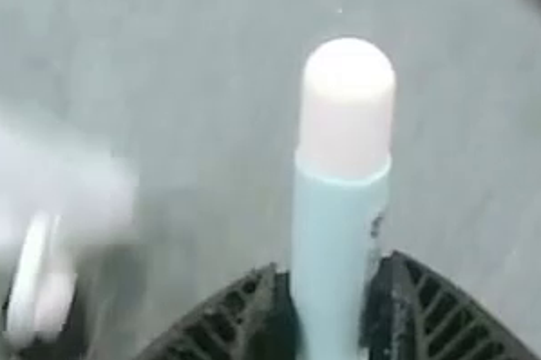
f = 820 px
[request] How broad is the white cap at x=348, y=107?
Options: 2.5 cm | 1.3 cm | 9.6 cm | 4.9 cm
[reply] 1.3 cm
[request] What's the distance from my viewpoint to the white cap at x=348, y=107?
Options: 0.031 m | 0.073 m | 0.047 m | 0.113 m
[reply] 0.113 m
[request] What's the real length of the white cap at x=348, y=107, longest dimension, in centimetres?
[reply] 2.0 cm
